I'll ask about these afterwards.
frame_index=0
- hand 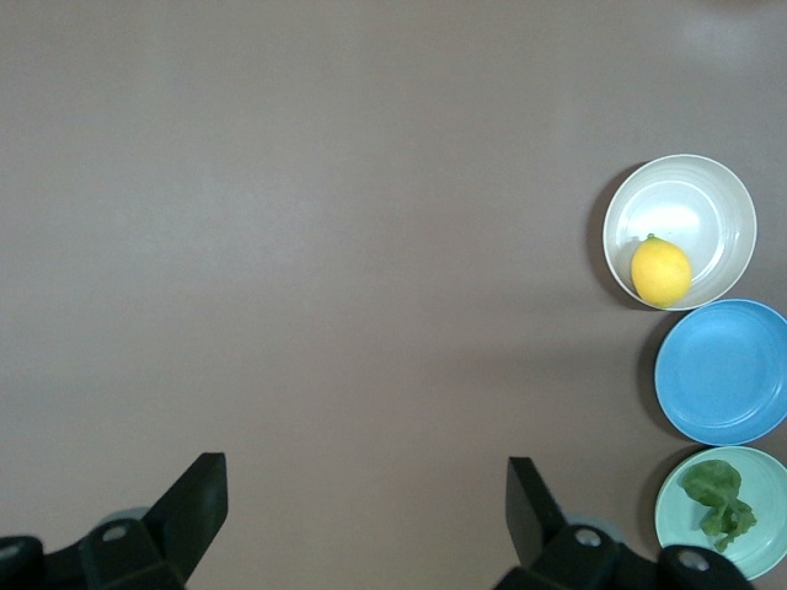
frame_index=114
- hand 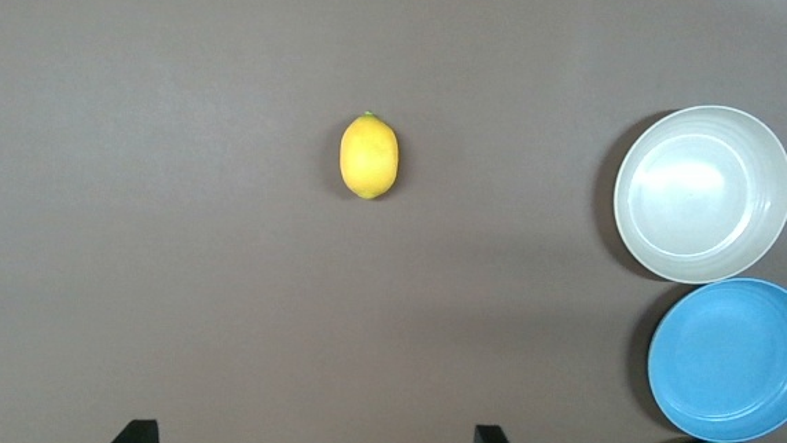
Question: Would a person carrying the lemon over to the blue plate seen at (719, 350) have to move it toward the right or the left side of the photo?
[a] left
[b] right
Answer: b

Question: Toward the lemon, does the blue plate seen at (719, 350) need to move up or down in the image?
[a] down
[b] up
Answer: b

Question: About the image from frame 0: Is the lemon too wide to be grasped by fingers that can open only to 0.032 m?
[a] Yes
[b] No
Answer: a

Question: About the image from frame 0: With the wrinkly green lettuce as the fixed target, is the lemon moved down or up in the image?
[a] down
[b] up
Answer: a

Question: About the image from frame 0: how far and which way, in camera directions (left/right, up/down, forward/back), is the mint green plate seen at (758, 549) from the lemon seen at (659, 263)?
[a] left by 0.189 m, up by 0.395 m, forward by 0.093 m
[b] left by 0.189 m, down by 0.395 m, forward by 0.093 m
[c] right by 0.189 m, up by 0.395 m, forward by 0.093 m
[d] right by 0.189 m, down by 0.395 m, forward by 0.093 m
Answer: d

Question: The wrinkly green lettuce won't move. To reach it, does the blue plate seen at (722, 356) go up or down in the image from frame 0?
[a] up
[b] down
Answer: b

